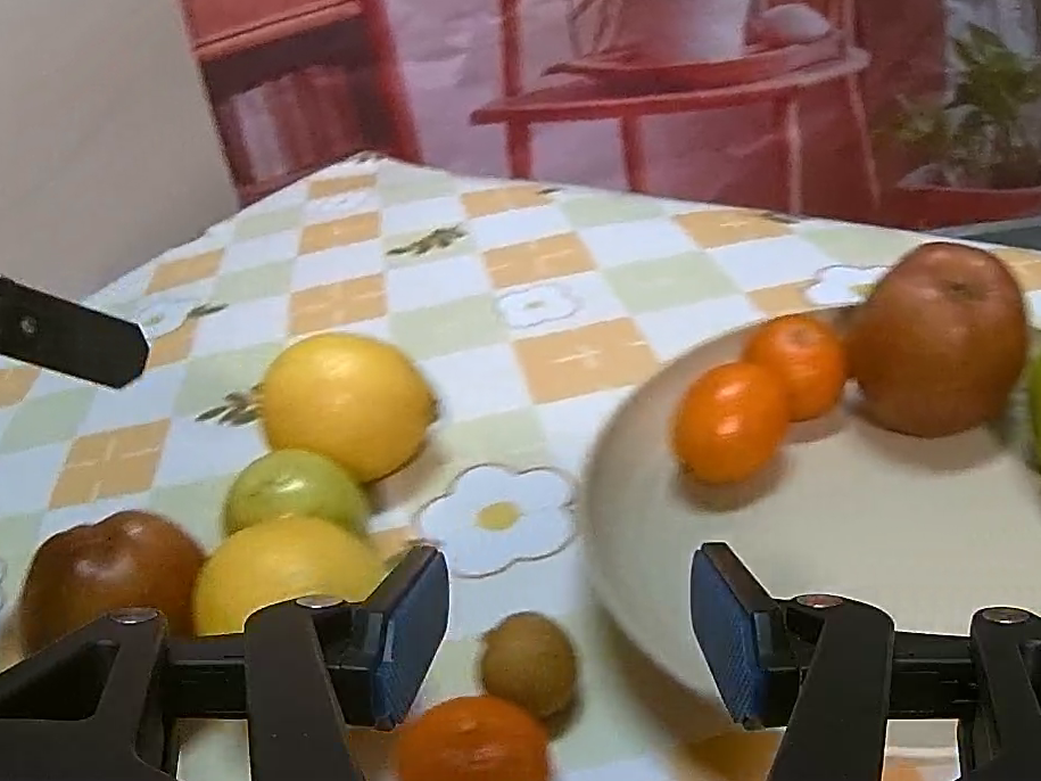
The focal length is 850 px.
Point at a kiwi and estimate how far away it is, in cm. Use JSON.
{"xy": [530, 664], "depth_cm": 20.1}
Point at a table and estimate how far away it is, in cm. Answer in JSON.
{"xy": [721, 252], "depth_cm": 43.4}
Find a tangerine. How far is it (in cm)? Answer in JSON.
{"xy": [473, 747], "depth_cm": 17.5}
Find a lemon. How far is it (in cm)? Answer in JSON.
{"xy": [348, 405], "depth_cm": 28.2}
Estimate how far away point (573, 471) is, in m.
0.299
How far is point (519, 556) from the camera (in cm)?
26.6
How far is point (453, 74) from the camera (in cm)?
85.6
